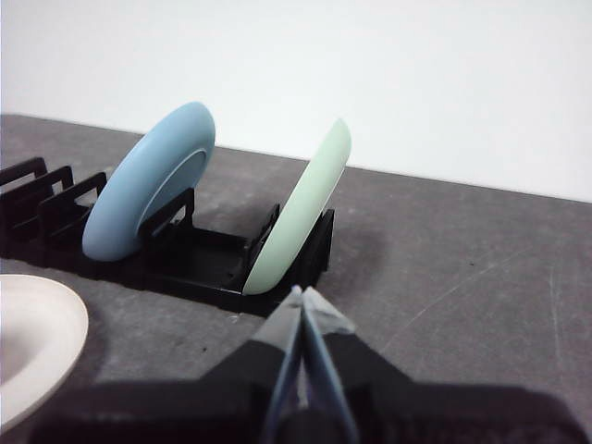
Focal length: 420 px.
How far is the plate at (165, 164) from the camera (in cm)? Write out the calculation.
Real size ≈ 18.1 cm
Edges: (85, 254), (210, 115)
Apparent size = √((210 − 85)² + (254 − 115)²) = 187 px
Depth = focal length × real size ÷ apparent size = 420 × 18.1 ÷ 187 = 40.7 cm
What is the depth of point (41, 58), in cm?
88.5
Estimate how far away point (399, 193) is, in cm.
71.0
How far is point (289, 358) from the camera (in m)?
0.10
